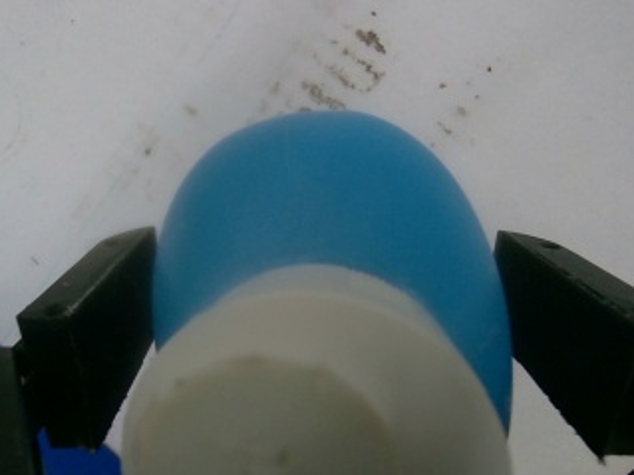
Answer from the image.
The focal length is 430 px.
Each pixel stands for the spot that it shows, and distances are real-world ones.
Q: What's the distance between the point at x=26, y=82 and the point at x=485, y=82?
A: 0.236 m.
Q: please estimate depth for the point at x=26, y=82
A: 0.220 m.
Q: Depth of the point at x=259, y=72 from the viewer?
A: 0.213 m.
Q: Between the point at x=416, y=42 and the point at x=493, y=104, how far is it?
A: 0.046 m.
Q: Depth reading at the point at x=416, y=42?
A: 0.207 m.
